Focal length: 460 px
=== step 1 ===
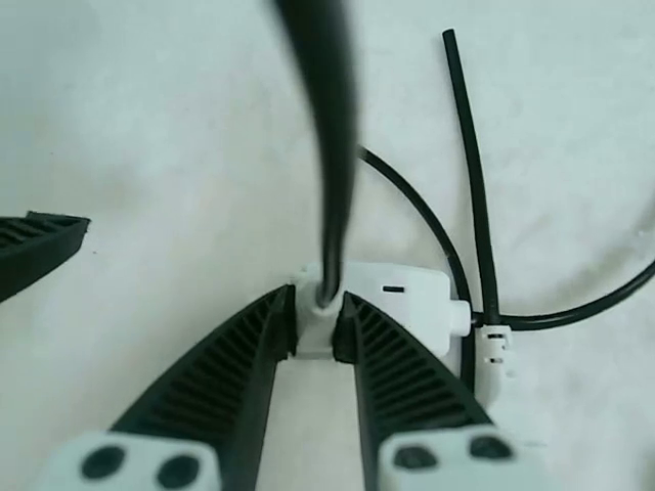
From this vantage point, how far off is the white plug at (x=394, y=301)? 159mm.
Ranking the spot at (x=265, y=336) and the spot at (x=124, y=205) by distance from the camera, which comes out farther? The spot at (x=124, y=205).
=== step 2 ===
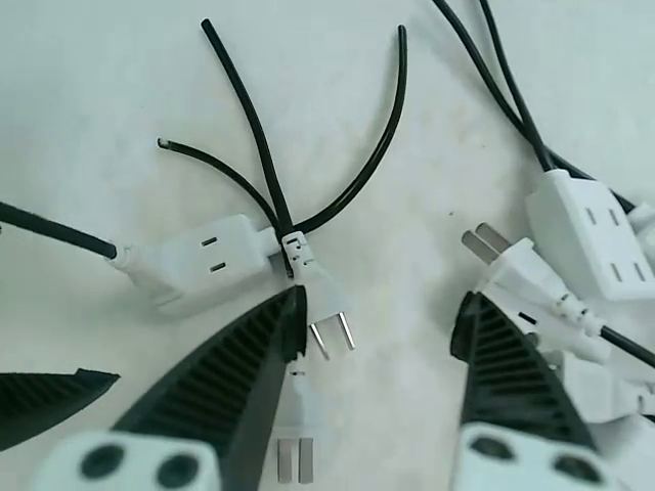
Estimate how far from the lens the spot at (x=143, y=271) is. 181mm.
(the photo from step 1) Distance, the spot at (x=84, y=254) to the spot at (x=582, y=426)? 186mm.
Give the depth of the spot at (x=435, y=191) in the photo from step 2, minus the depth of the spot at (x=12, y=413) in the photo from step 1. 40mm.
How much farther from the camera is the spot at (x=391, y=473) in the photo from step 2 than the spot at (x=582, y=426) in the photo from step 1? 30mm.
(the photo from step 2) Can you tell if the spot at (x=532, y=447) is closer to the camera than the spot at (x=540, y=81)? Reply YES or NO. YES.
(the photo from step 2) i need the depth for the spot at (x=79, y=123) 235mm.
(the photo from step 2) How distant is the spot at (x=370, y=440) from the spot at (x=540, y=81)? 169mm.
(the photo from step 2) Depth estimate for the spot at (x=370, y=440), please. 179mm.
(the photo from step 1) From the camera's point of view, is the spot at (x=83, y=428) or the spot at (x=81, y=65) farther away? The spot at (x=81, y=65).
